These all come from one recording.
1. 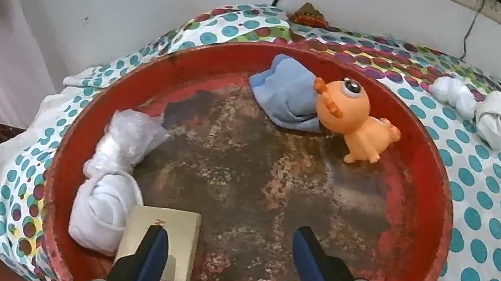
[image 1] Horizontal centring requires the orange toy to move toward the left.
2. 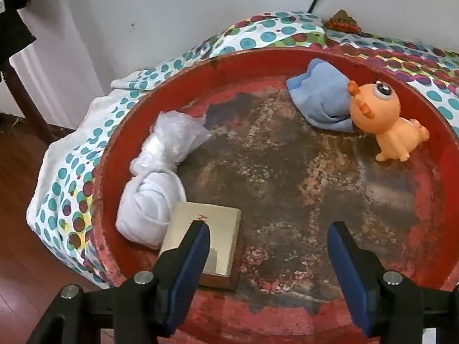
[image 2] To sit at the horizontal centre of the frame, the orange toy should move left.
